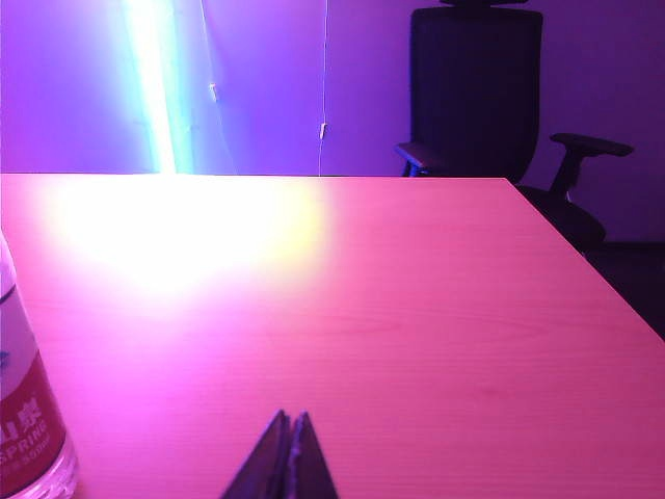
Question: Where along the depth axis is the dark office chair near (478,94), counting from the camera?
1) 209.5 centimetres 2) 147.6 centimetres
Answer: 2) 147.6 centimetres

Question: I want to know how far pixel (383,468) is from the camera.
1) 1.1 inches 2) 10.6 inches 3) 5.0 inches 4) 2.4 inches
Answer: 2) 10.6 inches

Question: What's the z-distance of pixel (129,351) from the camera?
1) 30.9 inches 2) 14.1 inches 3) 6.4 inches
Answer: 2) 14.1 inches

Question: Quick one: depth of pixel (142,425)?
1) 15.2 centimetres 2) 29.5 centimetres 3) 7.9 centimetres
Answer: 2) 29.5 centimetres

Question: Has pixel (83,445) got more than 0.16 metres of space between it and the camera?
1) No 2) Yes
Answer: 2) Yes

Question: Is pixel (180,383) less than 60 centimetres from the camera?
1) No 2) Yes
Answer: 2) Yes

